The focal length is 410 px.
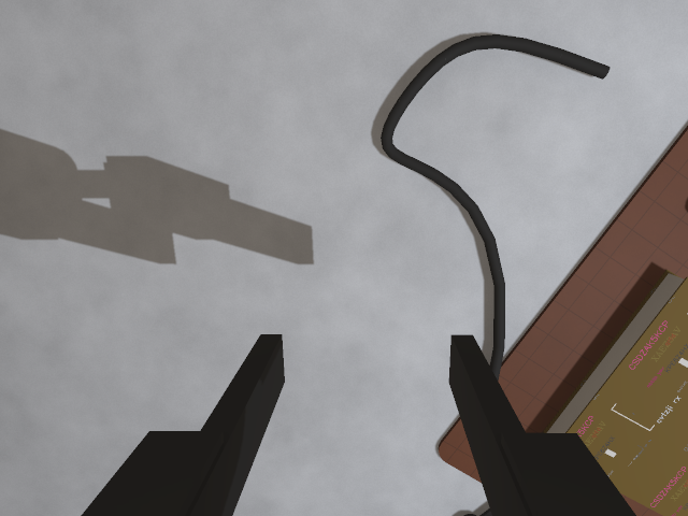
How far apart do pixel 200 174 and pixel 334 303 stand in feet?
0.377

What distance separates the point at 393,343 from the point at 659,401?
0.168m

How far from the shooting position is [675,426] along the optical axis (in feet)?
0.813

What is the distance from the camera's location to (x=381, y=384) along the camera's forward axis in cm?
28.0

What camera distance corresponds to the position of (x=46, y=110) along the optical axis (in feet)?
0.840

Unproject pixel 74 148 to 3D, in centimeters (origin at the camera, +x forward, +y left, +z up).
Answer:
(26.0, 16.1, 6.5)

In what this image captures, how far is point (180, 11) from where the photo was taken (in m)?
0.238

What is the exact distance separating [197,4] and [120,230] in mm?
141

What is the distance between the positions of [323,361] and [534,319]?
14.2 cm

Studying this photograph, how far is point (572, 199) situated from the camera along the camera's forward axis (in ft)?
0.796

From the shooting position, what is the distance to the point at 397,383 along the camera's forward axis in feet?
0.914

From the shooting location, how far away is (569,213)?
0.802 ft

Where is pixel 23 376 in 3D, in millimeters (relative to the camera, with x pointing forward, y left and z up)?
(299, 220, -82)

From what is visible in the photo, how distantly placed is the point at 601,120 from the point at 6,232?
1.215 feet

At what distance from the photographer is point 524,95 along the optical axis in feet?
0.761

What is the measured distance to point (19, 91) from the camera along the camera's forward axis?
10.04 inches

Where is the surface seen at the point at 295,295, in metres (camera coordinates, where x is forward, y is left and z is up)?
(0.270, 0.031, -0.024)
